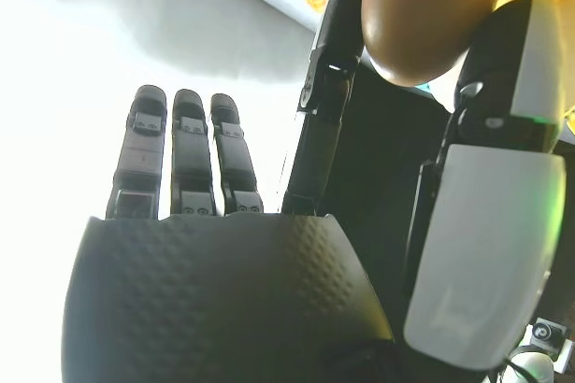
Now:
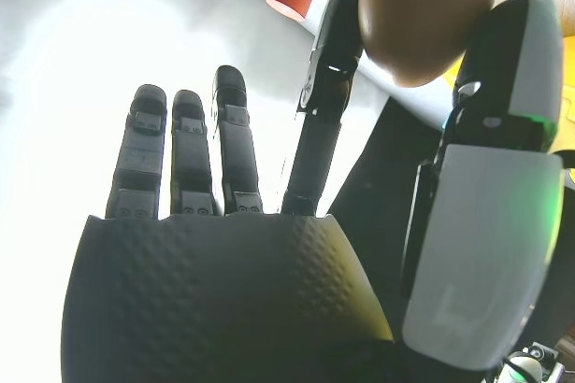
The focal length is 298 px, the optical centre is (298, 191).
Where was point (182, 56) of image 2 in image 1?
[88, 42]
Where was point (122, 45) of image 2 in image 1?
[5, 38]
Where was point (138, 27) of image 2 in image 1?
[22, 13]
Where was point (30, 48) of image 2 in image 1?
out of view
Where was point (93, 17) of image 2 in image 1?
out of view
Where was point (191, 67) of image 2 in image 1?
[102, 55]
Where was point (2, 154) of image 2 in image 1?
out of view
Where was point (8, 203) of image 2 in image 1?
out of view
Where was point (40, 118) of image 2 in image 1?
out of view
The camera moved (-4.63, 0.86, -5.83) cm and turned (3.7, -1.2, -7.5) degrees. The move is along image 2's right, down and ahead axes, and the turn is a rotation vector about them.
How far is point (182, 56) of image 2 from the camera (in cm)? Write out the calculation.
In image 1: (88, 42)
Lens distortion: too large to triangulate
Depth by eye: about 37.8 cm
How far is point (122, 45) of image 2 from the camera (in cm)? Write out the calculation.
In image 1: (5, 38)
Lens distortion: too large to triangulate
Depth by eye: about 34.0 cm
